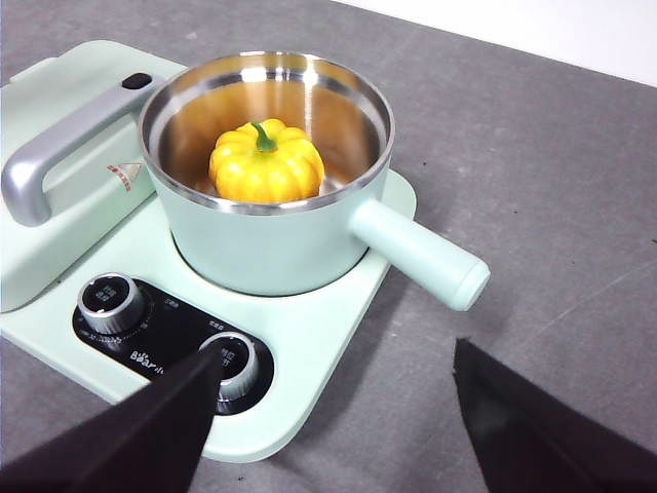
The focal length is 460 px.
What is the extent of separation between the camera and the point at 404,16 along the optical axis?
699 millimetres

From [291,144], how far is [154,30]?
1.453 feet

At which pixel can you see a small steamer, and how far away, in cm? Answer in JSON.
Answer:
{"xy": [275, 234], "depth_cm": 25.9}

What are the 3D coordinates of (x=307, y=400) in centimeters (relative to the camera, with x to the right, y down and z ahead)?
(-1.7, 8.8, 26.3)

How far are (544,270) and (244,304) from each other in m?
0.261

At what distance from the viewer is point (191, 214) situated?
0.858ft

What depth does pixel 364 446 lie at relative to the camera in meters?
0.304

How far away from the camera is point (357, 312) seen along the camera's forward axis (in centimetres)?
30.5

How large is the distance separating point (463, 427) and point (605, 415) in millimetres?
102

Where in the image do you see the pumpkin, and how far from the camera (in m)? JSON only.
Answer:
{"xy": [265, 163], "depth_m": 0.318}

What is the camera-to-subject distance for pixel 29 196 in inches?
11.06

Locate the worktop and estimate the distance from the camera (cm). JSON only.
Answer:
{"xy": [575, 185], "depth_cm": 47.6}

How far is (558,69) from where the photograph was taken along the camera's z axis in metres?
0.623

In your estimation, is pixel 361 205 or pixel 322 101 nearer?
pixel 361 205

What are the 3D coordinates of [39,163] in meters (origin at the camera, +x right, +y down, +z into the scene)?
(-0.179, -0.049, 0.280)

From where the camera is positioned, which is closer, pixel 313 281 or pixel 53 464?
pixel 53 464

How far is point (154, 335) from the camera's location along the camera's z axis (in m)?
0.283

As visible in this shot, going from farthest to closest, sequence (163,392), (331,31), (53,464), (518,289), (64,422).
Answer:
(331,31), (518,289), (64,422), (163,392), (53,464)

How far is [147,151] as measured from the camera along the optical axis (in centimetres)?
26.0

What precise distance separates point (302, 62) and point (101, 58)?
0.211 m
